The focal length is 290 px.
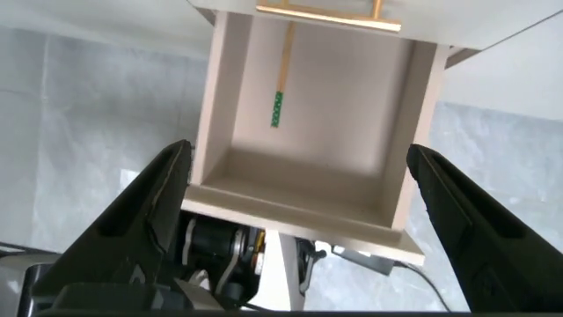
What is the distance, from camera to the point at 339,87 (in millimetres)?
584

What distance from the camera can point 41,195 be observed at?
46.01 inches

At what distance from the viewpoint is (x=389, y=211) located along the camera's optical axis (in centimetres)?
49.4

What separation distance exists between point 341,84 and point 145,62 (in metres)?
0.749

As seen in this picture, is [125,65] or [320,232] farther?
[125,65]

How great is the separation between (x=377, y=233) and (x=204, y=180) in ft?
0.970

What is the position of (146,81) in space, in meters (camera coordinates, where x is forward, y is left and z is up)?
(1.013, 0.472, 0.265)

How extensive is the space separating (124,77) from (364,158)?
89.5cm

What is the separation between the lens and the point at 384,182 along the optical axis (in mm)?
565

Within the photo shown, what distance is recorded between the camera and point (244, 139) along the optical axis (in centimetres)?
60.7

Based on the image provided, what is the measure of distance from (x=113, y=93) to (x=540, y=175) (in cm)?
144.5

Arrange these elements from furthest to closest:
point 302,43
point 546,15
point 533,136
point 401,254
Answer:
point 533,136 → point 302,43 → point 401,254 → point 546,15

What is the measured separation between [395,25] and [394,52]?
0.931 ft

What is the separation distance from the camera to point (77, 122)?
3.570 ft

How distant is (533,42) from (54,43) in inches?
53.00

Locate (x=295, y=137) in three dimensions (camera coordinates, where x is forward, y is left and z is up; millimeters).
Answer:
(601, -30, 39)

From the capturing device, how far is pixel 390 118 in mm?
581

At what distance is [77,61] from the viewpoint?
1.041 meters

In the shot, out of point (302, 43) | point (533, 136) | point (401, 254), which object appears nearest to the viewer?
point (401, 254)

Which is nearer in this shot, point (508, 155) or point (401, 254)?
point (401, 254)

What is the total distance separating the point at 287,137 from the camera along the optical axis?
602mm

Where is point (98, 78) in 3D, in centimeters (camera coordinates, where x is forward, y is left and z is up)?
(104.3, 66.3, 28.3)

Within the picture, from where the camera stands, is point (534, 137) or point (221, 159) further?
point (534, 137)
